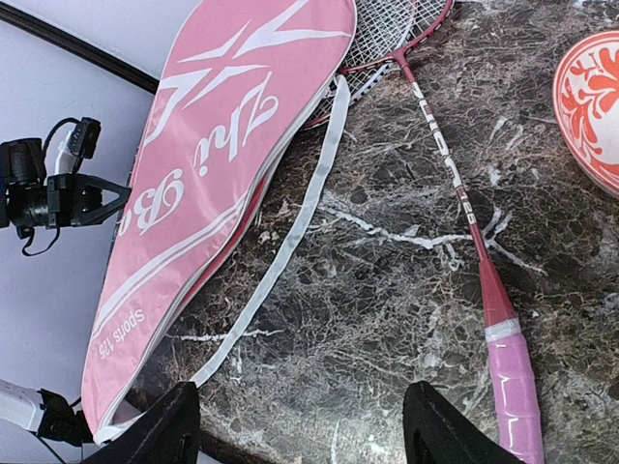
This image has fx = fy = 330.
How far does the spot at (61,447) lie from the point of view of this shot? (Unit: metres) Just the number. -> 0.498
The spot at (46,56) or the spot at (269,103), farther from camera? -> spot at (46,56)
Which would the camera see as farther away: the spot at (22,114) or the spot at (531,176)? -> spot at (22,114)
How far away does the spot at (169,324) sit from the point where this was shot? (Unit: metres) Just the number. -> 0.324
